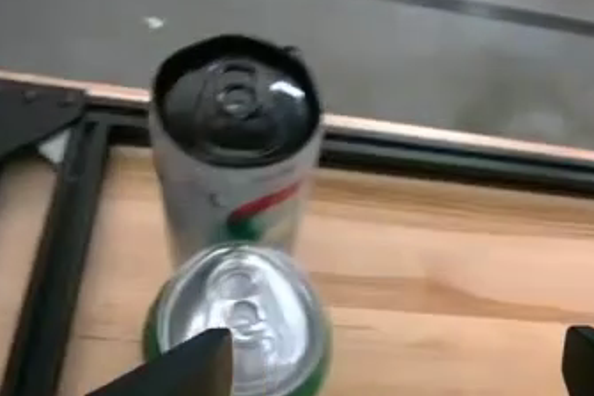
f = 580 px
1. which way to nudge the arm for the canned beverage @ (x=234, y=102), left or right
left
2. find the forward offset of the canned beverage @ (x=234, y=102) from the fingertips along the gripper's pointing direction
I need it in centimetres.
10.0
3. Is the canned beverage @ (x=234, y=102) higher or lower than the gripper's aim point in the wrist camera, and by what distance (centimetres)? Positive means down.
-3.8
